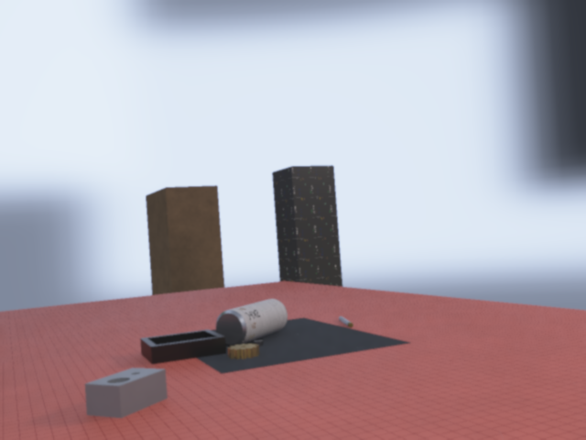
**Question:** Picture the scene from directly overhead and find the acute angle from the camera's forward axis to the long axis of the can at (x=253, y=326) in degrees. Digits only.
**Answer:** 27

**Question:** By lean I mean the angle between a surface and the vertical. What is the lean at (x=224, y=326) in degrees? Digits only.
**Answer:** 0

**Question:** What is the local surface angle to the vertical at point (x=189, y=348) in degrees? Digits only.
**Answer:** 0

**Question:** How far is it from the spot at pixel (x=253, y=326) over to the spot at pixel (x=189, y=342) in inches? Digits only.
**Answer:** 4

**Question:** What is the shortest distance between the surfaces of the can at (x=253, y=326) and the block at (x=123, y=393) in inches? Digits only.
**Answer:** 10

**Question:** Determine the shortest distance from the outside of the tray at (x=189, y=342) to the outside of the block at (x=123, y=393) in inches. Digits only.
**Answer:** 6

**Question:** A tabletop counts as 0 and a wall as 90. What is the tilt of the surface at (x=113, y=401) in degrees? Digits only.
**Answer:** 90

